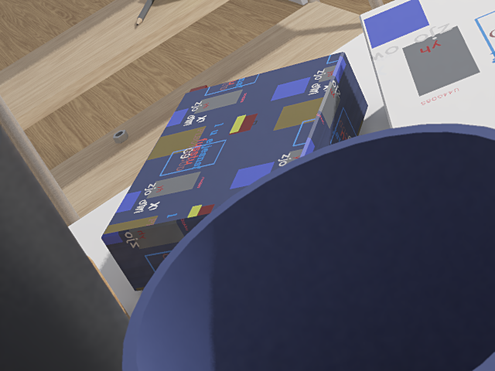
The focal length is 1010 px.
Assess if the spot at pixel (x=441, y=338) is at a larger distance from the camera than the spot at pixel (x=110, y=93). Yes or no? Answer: no
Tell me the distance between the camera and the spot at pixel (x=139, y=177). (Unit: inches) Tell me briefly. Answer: Roughly 14.4 in from the viewpoint.
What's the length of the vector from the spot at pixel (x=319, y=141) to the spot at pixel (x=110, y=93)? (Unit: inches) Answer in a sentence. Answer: It's about 93.1 in.
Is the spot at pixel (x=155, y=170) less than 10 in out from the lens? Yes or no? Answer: no
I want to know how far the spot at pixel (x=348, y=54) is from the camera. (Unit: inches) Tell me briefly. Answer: 17.2 in from the camera.
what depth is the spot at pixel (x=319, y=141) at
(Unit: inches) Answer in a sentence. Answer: I'd estimate 13.5 in.
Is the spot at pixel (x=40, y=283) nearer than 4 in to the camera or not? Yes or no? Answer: no
